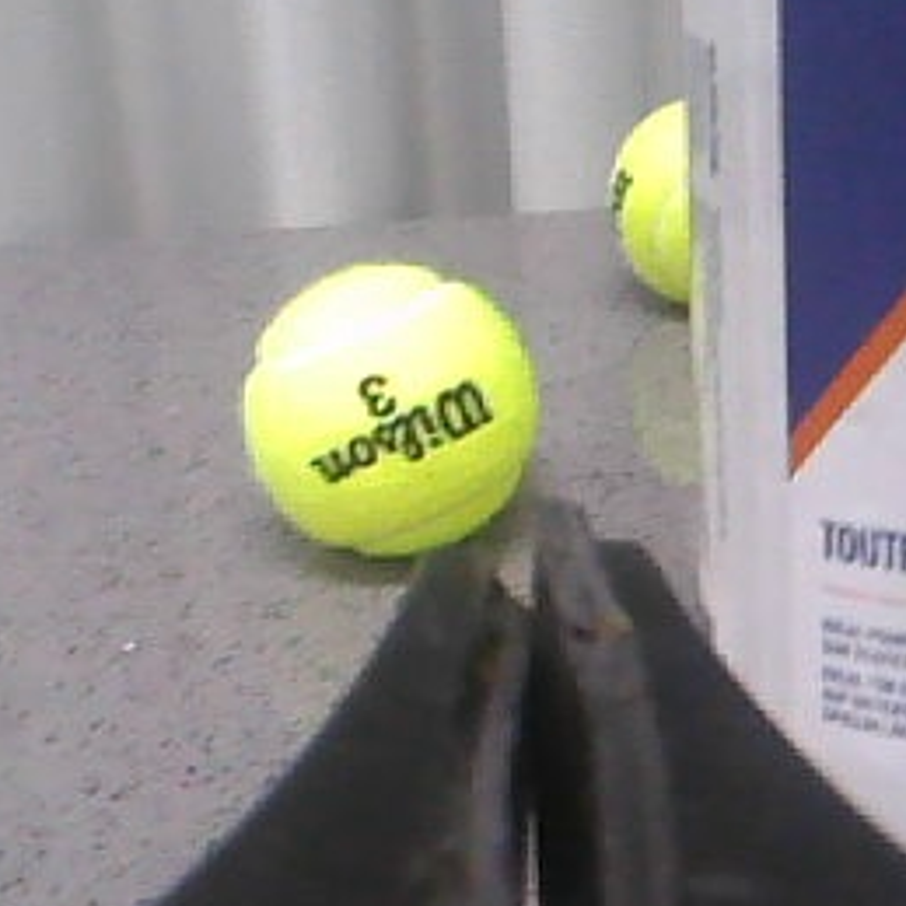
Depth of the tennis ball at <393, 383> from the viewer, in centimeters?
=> Close to 37.4 cm.
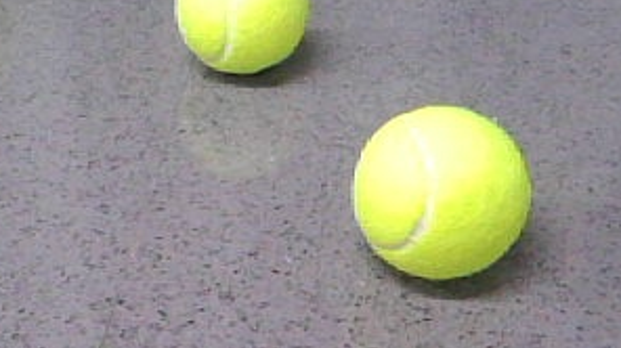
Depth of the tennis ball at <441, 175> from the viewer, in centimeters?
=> Close to 36.9 cm.
